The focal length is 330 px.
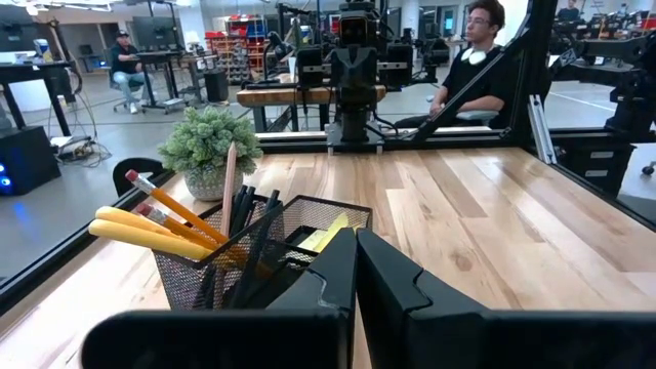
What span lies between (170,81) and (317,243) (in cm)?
513.8

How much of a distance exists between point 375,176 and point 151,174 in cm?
42.3

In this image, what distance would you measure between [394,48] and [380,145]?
0.23 meters

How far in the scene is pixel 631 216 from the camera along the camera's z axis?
445 millimetres

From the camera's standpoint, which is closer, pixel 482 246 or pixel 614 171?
pixel 482 246

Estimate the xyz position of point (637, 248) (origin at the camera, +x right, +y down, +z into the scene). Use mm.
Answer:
(356, 71, 381)

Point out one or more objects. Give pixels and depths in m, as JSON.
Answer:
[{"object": "orange pencils", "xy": [178, 228], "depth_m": 0.229}]

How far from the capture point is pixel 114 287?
1.181 ft

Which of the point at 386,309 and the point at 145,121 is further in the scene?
the point at 145,121

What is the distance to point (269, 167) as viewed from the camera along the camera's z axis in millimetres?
680

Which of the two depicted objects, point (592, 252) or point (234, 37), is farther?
point (234, 37)

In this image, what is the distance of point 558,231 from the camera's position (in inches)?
16.63

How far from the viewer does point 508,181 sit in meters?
0.57

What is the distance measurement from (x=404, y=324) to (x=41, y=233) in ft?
9.66

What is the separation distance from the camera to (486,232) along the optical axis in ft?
1.40

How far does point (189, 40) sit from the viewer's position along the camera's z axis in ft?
14.83

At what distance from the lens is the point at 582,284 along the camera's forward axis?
33.3 centimetres

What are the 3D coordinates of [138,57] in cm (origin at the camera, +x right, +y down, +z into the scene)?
(-248.7, -168.8, 427.2)
